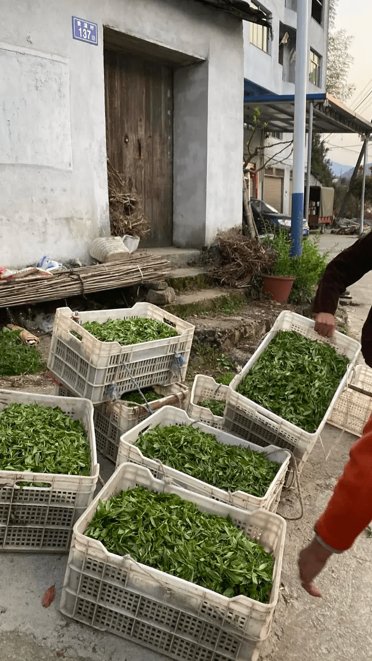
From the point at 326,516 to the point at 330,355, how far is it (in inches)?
93.7

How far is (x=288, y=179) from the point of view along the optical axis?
918 inches

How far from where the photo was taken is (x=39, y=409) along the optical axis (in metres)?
3.14

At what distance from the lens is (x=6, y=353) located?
4949 millimetres

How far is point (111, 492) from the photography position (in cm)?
257

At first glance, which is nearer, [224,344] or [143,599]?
[143,599]

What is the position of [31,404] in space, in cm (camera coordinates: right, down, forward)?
(-99, 48, 321)

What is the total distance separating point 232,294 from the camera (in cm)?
770

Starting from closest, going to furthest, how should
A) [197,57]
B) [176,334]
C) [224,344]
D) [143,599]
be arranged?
[143,599], [176,334], [224,344], [197,57]

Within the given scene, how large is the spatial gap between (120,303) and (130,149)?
2916 millimetres

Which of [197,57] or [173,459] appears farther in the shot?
[197,57]

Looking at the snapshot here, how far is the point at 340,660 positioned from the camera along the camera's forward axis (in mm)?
2264

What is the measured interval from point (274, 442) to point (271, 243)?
5842 millimetres

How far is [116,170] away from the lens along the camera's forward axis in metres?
7.85

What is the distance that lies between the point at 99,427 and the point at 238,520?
1.45 meters

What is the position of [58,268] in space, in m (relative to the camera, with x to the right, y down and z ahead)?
(-1.53, -0.74, 6.02)

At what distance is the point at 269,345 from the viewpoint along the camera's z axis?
12.4ft

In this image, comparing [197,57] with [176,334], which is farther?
[197,57]

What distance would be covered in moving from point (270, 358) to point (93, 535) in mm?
1871

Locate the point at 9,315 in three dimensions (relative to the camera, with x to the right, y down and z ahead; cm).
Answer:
(-196, -17, 557)

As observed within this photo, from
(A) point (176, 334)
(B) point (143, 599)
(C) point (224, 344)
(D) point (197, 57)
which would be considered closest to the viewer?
(B) point (143, 599)

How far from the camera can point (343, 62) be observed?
33781 millimetres

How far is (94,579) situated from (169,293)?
4.75 metres
